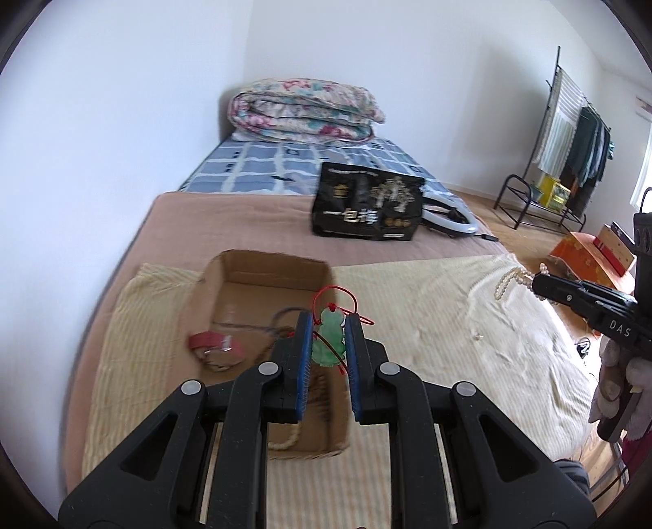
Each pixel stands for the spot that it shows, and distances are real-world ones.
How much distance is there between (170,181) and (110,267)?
13.62 inches

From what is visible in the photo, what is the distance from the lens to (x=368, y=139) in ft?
3.83

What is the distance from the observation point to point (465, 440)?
4.5 cm

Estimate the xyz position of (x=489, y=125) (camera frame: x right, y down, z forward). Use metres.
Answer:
(1.361, -1.107, 1.566)

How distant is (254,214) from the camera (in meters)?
0.55

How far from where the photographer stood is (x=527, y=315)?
41.9 cm

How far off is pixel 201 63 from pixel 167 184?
45.4cm

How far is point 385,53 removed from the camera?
47.67 inches

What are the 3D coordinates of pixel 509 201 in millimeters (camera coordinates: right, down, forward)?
(1813, -550, 1962)

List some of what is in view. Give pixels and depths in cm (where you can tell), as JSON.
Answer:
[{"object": "green jade pendant", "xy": [331, 337], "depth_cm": 11.8}, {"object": "cardboard box", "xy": [261, 261], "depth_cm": 35.8}, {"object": "clothes rack", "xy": [571, 151]}]

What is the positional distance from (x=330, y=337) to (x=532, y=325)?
0.54m

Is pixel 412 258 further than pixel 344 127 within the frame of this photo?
No

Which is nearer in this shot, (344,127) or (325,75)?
(344,127)

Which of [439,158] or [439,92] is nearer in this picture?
[439,92]

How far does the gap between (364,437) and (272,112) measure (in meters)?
1.19

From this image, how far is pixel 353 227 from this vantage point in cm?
51.8

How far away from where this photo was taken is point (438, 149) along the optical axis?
1.71 m

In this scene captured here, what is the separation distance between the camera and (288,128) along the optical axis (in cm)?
105.5
